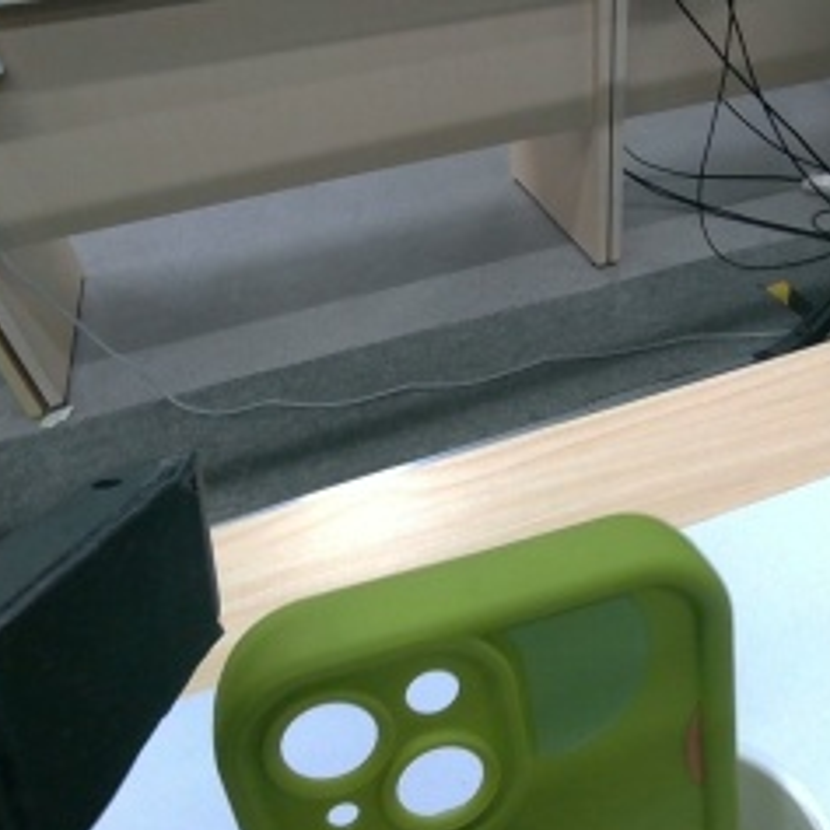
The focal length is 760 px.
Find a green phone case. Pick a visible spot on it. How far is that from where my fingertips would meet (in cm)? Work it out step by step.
Where the fingertips would meet: pixel (584, 471), depth ~ 11.4 cm
Green phone case: pixel (516, 698), depth ~ 10.8 cm
Forward = object depth - fingertip depth = 10.8 - 11.4 = -0.6 cm
Right of the fingertips ~ -1.0 cm
Down from the fingertips ~ 3.2 cm
Total distance = sqrt(forward**2 + right**2 + down**2) = sqrt((-0.6)**2 + (-1.0)**2 + 3.2**2) = 3.4 cm
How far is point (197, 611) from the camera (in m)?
0.084
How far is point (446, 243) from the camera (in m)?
1.908
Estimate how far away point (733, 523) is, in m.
0.302
